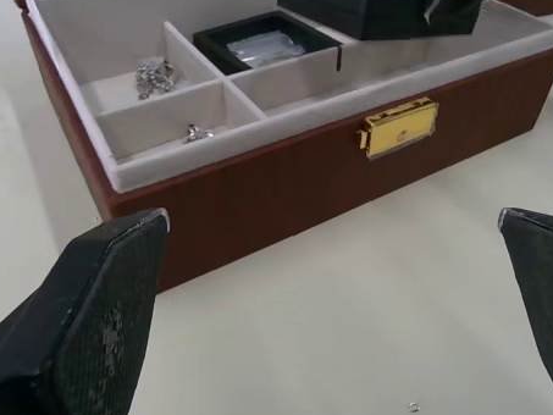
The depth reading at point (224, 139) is 15.1 centimetres.
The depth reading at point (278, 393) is 15.3 centimetres.
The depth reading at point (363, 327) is 17.0 centimetres.
